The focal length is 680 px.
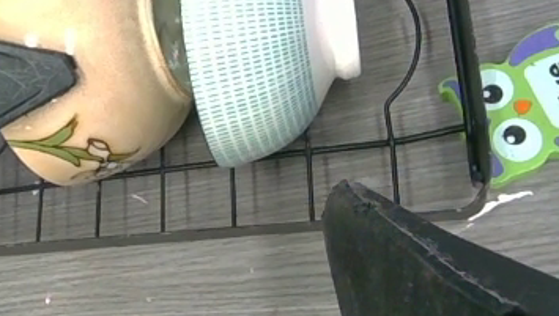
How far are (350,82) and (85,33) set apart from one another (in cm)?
13.6

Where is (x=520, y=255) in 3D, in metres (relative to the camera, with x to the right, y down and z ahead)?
(0.096, 0.039, 0.306)

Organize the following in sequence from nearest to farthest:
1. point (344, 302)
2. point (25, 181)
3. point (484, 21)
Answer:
point (344, 302) → point (484, 21) → point (25, 181)

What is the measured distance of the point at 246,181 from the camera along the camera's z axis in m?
0.340

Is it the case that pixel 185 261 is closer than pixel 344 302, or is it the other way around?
pixel 344 302

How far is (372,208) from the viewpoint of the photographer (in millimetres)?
129

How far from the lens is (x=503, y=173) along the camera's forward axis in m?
0.296

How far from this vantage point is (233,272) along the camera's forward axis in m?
0.336

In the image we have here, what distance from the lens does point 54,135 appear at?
0.839 feet

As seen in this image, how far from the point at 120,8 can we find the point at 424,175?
6.04 inches

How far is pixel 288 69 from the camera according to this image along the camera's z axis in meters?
0.247

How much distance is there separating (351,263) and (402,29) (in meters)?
0.213

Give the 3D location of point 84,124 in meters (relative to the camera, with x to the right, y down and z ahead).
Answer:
(-0.076, -0.013, 0.256)

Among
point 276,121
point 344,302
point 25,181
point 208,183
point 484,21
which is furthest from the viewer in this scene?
point 25,181

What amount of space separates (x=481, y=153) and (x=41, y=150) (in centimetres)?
17.4

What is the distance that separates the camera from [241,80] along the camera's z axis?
24.0cm

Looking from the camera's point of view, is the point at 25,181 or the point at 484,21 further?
the point at 25,181

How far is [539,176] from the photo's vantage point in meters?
0.308

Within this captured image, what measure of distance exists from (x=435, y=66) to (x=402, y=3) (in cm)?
3.4

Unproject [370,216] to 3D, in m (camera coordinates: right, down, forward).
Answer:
(0.015, 0.010, 0.128)

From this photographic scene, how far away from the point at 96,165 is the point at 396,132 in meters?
0.137

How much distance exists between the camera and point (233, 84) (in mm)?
240

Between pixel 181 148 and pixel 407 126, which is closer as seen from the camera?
pixel 407 126
